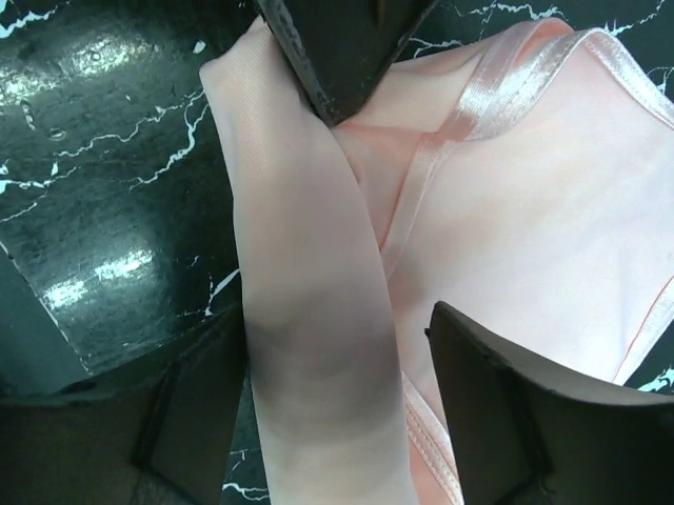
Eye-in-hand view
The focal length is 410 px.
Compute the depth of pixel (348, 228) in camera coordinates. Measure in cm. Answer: 12.5 centimeters
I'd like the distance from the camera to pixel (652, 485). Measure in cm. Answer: 4.7 centimeters
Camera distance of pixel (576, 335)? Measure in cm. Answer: 19.8 centimeters
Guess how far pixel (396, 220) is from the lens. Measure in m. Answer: 0.159 meters
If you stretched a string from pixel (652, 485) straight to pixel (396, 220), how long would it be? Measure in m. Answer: 0.120 meters
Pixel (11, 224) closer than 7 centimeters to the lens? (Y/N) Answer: N
